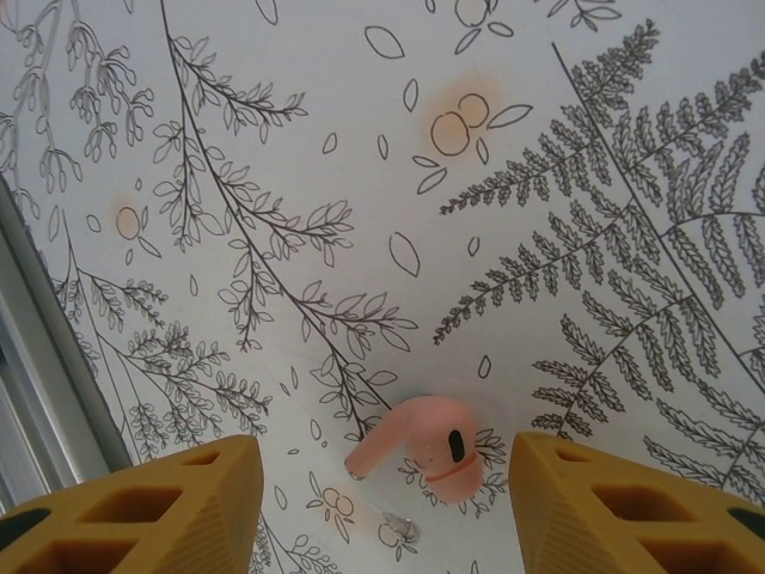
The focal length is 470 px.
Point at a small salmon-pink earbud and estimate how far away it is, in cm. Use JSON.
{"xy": [436, 427], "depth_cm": 9.2}
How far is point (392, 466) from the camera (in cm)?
11.2
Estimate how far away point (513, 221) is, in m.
0.10
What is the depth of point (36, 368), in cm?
15.7
